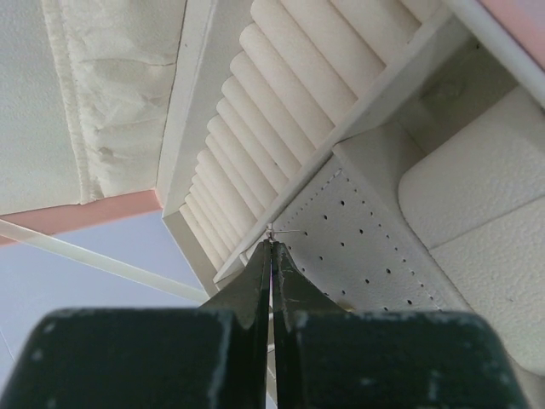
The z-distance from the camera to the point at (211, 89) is 15.3 centimeters.
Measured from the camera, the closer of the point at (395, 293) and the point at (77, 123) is the point at (395, 293).
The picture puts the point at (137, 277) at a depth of 22.6 centimeters.
